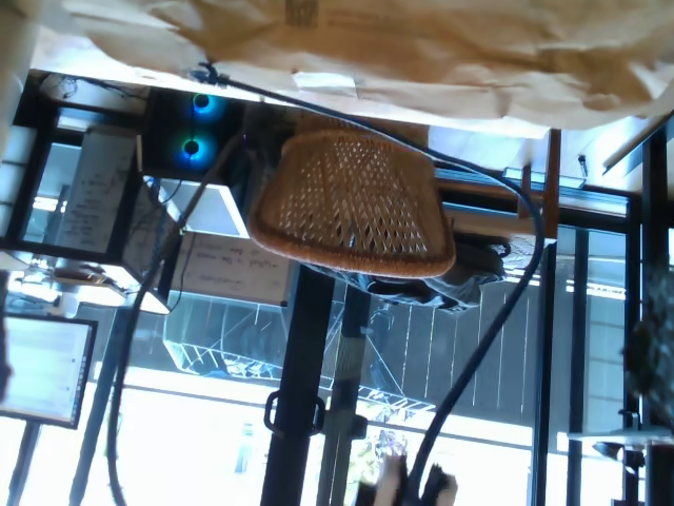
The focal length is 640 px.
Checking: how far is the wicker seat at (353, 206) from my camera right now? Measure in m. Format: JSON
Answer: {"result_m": 1.42}
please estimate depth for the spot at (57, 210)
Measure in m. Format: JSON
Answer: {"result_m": 2.45}
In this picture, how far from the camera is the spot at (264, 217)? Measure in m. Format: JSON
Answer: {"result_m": 1.45}
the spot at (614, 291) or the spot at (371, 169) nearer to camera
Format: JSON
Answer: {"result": "spot at (371, 169)"}
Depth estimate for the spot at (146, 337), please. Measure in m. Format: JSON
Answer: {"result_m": 2.84}
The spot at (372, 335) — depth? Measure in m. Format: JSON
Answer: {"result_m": 3.10}
